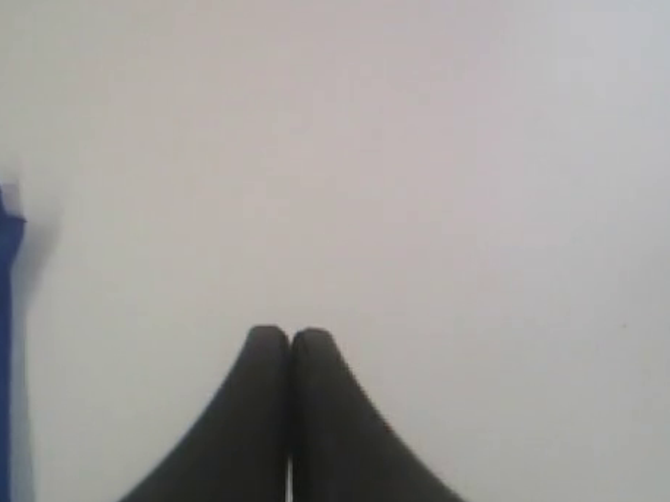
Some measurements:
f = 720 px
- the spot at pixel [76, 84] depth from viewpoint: 0.493 m
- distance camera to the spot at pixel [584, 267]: 0.372 m
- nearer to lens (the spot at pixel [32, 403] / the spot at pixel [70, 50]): the spot at pixel [32, 403]
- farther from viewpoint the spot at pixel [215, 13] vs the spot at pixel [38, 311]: the spot at pixel [215, 13]
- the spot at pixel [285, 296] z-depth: 0.384 m
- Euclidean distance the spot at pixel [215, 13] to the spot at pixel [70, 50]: 0.110 m
